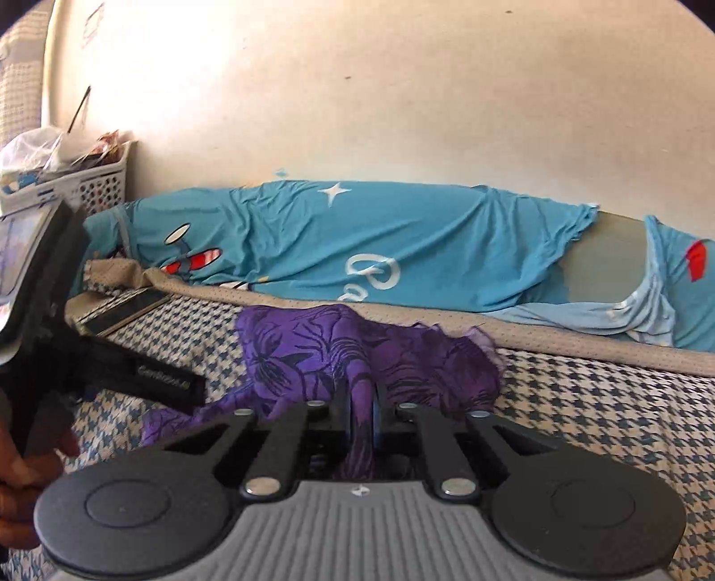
Depth estimate for the surface at <180, 91>, please.
548 millimetres

What depth does the camera see the surface at <529, 261> at?
369 millimetres

Is it the surface at <225, 478> or the surface at <428, 183> that's farther from the camera?
The surface at <428, 183>

Depth-wise, which is further back, the surface at <428, 462> or the surface at <229, 342>?
The surface at <229, 342>

